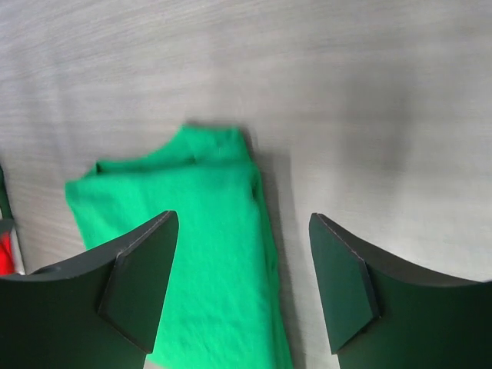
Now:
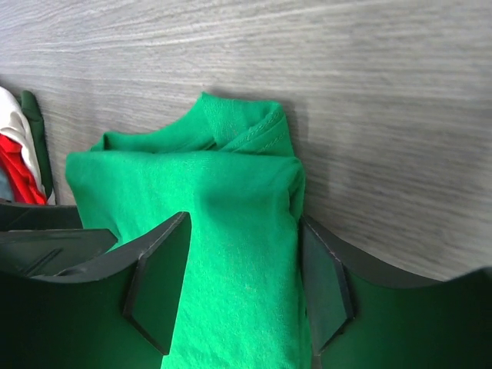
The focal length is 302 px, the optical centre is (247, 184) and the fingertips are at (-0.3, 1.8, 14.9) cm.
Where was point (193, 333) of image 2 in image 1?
[190, 305]
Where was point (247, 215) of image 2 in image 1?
[225, 204]
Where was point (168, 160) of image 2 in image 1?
[160, 175]
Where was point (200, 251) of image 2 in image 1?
[190, 240]
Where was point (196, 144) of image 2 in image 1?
[179, 162]
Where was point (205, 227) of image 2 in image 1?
[193, 222]
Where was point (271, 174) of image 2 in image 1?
[238, 175]
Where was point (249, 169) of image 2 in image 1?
[222, 174]
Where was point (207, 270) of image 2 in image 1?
[198, 253]
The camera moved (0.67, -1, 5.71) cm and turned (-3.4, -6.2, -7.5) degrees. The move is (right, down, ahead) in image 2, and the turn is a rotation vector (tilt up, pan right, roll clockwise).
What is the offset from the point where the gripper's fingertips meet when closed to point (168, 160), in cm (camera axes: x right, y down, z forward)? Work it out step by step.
Same point in image 1: (160, 175)
Lens distortion: small
Corrected for the turn = (160, 175) rotated by (3.4, 6.2, 7.5) degrees = (197, 149)
Parallax in x = 197 - 168 = 29 px
Pixels from centre = 197 - 247 = -50 px
Depth = (focal length * move right - pixels from centre * move ahead) / parallax = (302 * 0.67 - (-50) * 5.71) / 29 = (202.34 - (-285.5)) / 29 = 487.84 / 29 = 16.8 cm
Right of the camera = (x - centre x) * depth / focal length = (168 - 247) * 16.8 / 302 = -4.4 cm
Down from the camera = (y - centre y) * depth / focal length = (160 - 184) * 16.8 / 302 = -1.3 cm
Offset = (right, down, depth) - fingertips = (-4.4, -1.3, 16.8) - (-0.3, 1.8, 14.9) = (-4.1, -3.1, 1.9) cm
Between the fingers? no
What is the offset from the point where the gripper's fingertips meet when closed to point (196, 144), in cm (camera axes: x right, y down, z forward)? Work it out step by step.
Same point in image 1: (179, 162)
Lens distortion: small
Corrected for the turn = (179, 162) rotated by (3.4, 6.2, 7.5) degrees = (217, 138)
Parallax in x = 217 - 196 = 21 px
Pixels from centre = 217 - 247 = -30 px
Depth = (focal length * move right - pixels from centre * move ahead) / parallax = (302 * 0.67 - (-30) * 5.71) / 21 = (202.34 - (-171.3)) / 21 = 373.64 / 21 = 17.8 cm
Right of the camera = (x - centre x) * depth / focal length = (196 - 247) * 17.8 / 302 = -3.0 cm
Down from the camera = (y - centre y) * depth / focal length = (144 - 184) * 17.8 / 302 = -2.4 cm
Offset = (right, down, depth) - fingertips = (-3.0, -2.4, 17.8) - (-0.3, 1.8, 14.9) = (-2.7, -4.2, 2.9) cm
Between the fingers? no
